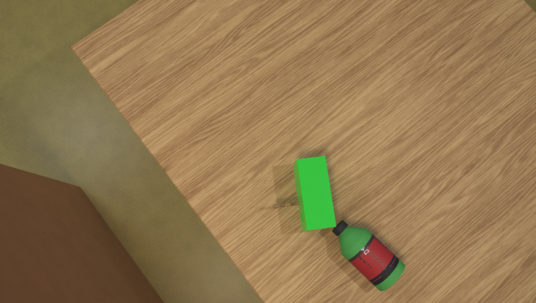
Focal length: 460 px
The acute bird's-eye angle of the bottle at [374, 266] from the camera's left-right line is 44 degrees.
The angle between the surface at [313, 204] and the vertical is 90 degrees.
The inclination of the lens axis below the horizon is 79 degrees.
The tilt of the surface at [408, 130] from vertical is 90 degrees.
